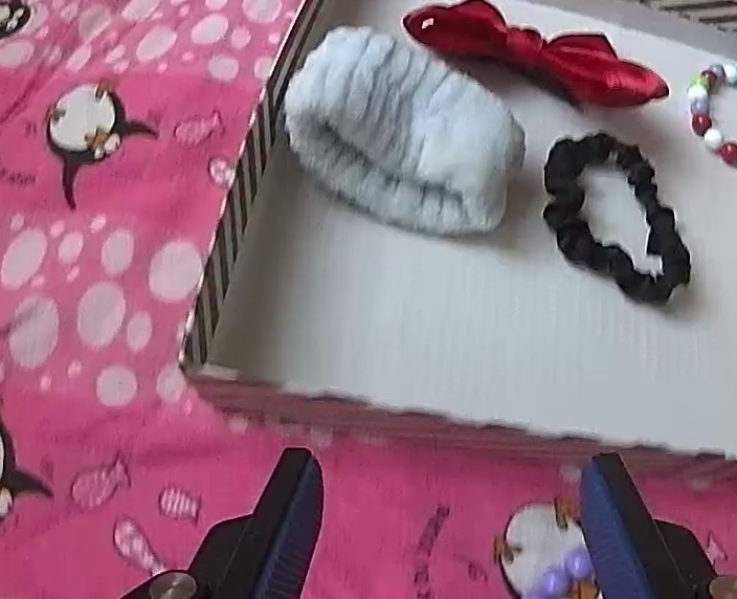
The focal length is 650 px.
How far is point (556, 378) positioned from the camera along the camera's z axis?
20.6cm

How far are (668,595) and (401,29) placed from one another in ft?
0.855

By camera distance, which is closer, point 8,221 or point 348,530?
point 348,530

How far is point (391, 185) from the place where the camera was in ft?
0.720

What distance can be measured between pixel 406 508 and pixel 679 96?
0.224 metres

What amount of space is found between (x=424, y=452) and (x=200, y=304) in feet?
0.262

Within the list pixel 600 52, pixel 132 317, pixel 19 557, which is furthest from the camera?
pixel 600 52

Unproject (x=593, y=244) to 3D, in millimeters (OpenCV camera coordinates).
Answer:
(79, -20, 218)

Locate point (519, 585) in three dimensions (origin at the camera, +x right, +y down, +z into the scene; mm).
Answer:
(44, 86, 177)

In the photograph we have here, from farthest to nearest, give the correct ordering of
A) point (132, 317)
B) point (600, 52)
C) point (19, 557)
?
point (600, 52), point (132, 317), point (19, 557)

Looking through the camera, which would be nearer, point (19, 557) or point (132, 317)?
point (19, 557)

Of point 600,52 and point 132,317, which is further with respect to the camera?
point 600,52

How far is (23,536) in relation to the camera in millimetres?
176

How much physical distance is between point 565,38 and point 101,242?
212 millimetres

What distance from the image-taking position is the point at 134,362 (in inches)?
7.96

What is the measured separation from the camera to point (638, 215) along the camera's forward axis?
237 mm

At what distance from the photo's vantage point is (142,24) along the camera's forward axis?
0.269 meters

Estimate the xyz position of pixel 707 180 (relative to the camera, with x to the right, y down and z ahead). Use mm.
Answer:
(144, -53, 247)

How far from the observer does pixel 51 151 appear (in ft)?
0.767

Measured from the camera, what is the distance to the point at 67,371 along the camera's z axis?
0.199 meters

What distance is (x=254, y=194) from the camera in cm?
20.9

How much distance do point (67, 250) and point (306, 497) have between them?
0.513ft

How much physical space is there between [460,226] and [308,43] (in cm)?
10.0
